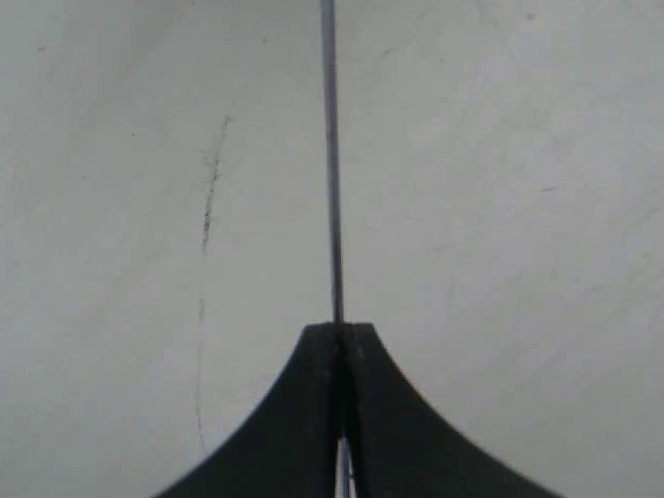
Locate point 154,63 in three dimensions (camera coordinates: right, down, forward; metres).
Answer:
(-0.078, -0.082, 0.225)

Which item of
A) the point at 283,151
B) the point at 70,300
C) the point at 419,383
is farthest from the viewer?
the point at 70,300

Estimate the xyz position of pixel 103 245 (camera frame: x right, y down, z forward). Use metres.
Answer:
(-0.115, -0.002, 0.261)

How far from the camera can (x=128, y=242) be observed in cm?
25.7

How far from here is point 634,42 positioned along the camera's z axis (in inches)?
7.17

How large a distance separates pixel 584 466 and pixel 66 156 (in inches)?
11.01

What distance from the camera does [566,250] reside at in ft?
0.690

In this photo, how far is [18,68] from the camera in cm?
24.1

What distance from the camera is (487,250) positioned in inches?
8.57

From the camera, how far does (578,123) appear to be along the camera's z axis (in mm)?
194

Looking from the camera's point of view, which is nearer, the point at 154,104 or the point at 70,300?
the point at 154,104

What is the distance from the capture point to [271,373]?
262mm

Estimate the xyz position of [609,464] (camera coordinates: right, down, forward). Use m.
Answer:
(0.122, 0.095, 0.235)

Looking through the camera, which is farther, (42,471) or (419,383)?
(42,471)

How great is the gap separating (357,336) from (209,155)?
15.1cm

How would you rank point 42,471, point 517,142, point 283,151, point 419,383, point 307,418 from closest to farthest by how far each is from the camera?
point 307,418, point 517,142, point 283,151, point 419,383, point 42,471

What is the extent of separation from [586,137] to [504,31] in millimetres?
51

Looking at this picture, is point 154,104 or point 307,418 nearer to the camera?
point 307,418

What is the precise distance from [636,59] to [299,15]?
0.126m

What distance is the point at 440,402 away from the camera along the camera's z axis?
24.5 centimetres

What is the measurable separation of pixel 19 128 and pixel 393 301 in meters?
0.199

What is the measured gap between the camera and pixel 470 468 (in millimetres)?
65
